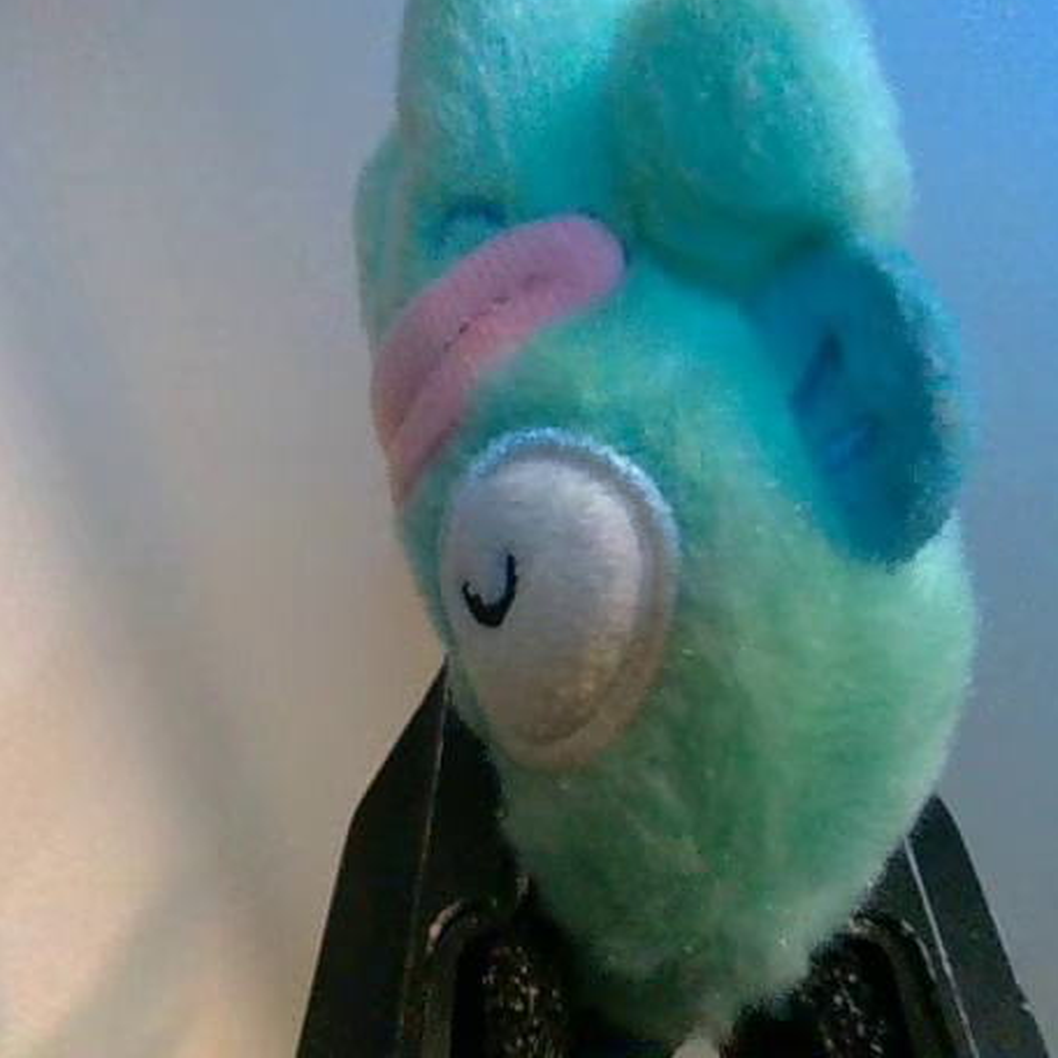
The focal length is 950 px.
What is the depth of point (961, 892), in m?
0.067
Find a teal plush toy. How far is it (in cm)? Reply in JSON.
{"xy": [667, 479], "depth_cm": 6.0}
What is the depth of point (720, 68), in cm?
6.1
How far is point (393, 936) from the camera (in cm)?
6.3
